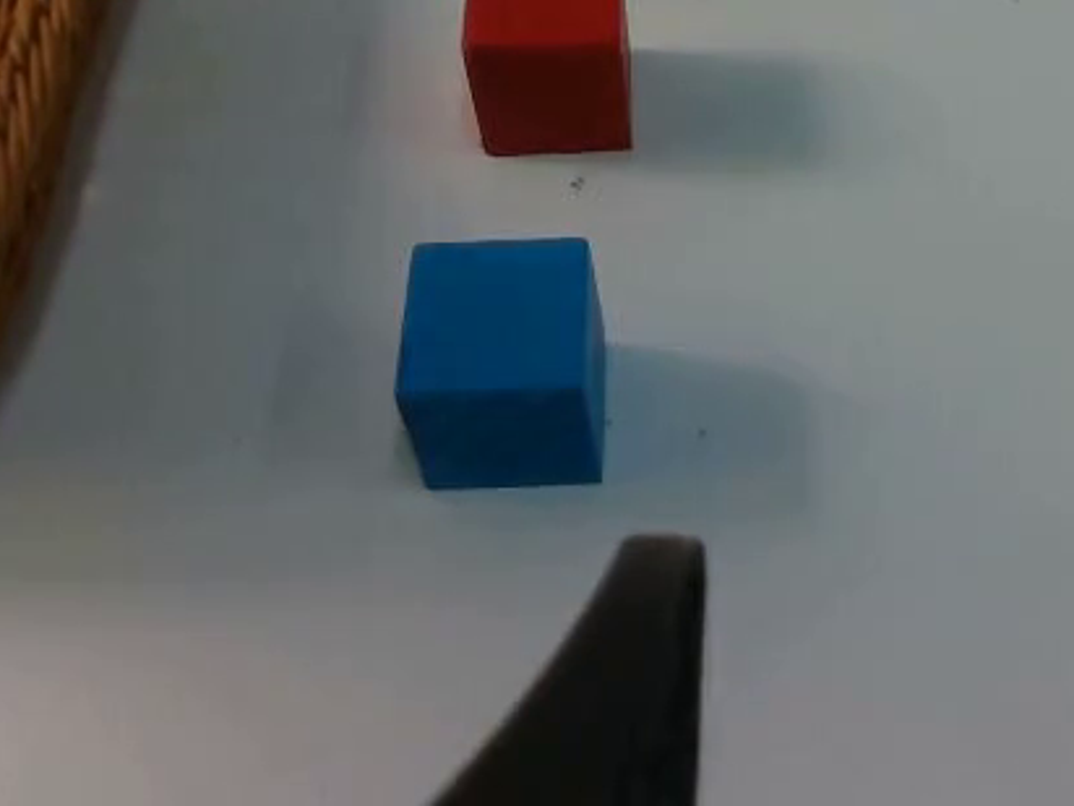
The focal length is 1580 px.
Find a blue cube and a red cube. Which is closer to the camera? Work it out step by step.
Blue cube: pixel (504, 343), depth ≈ 42.2 cm
Red cube: pixel (546, 43), depth ≈ 49.7 cm
Depths: 42.2 < 49.7
Closer: blue cube
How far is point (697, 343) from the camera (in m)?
0.484
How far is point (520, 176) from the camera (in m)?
0.532
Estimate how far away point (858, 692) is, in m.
0.409
